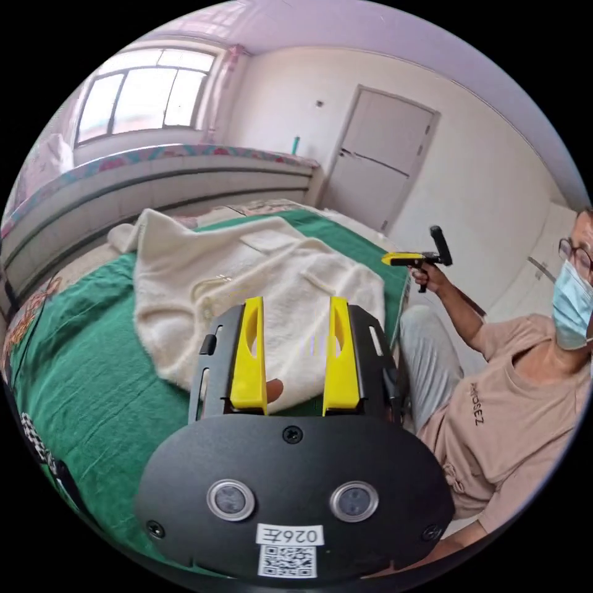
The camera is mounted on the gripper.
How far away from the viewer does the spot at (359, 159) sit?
The camera is 1.84 m from the spot at (359, 159).

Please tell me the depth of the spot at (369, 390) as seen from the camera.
I'd estimate 0.07 m.

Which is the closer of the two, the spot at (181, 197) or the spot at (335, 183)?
The spot at (181, 197), it seems.

